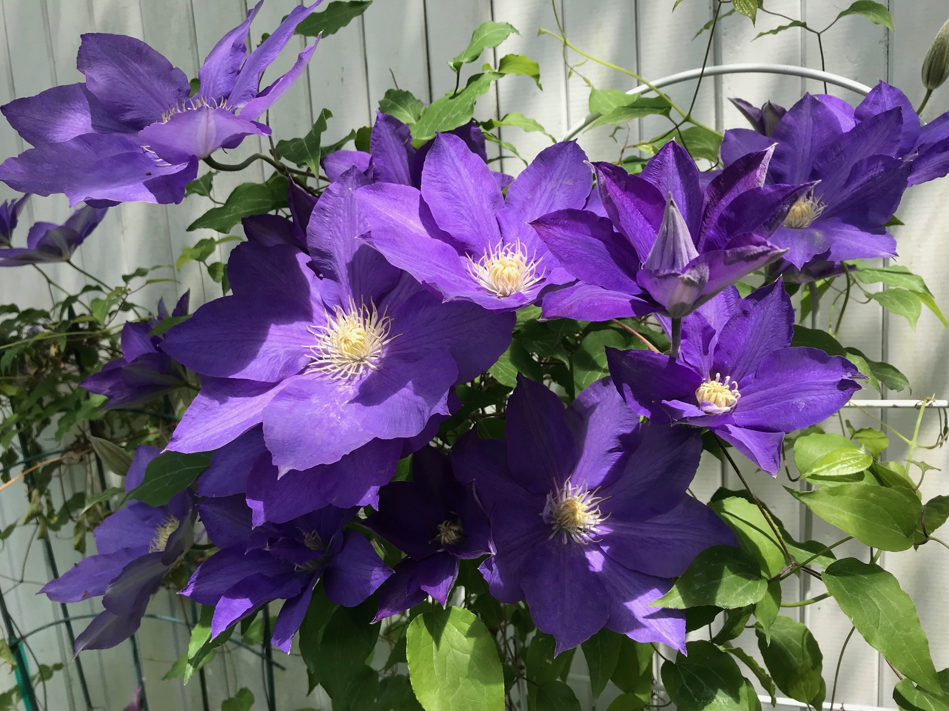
[request] How long is it, the clematis petal seen at (794,390) in millimeters? Answer in a sentence.
[reply] I make the clematis petal seen at (794,390) about 50mm.
[request] How long is the green leaf seen at (883,617), measured along its longest visible side in millimeters? Answer in a sentence.
[reply] That's around 66mm.
[request] For a two-finger grasp, how wide is the clematis petal seen at (794,390) in millimeters? Tell me briefly.
[reply] Around 31mm, I'd say.
[request] The purple clematis flower seen at (327,348) from the clematis petal seen at (794,390), distance in millimeters? Tell me briefly.
[reply] Best guess: 194mm.
